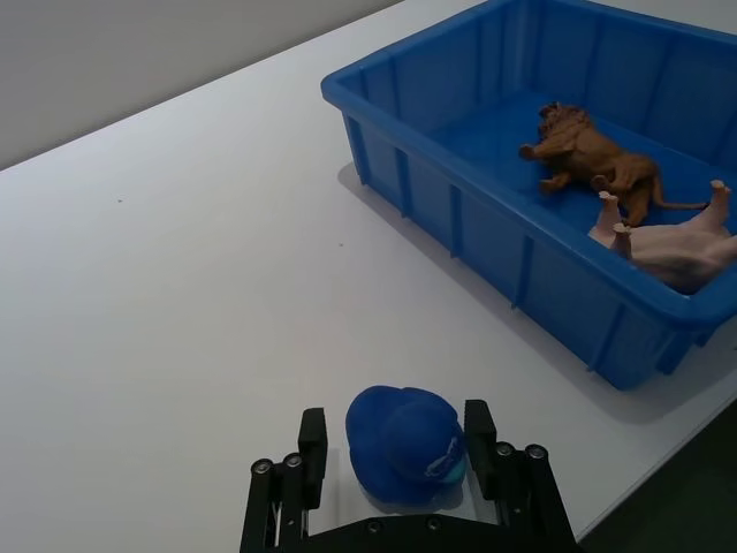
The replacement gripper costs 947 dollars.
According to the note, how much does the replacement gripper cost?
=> The replacement gripper costs 947 dollars.
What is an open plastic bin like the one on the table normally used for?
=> It is normally used for storing or carrying things.
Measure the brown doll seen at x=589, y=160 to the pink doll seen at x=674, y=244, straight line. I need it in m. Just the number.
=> 0.079
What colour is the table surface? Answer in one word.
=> White
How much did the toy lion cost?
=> The photo can't tell us what the toy lion cost.
